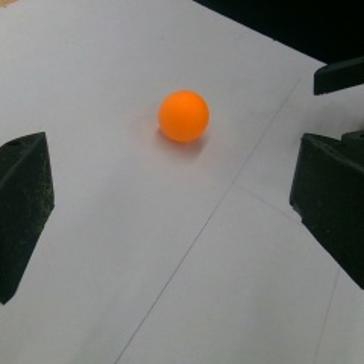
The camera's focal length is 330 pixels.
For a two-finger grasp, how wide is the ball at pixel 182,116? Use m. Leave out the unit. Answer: 0.038
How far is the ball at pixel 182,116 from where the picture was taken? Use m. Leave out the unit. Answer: 0.243
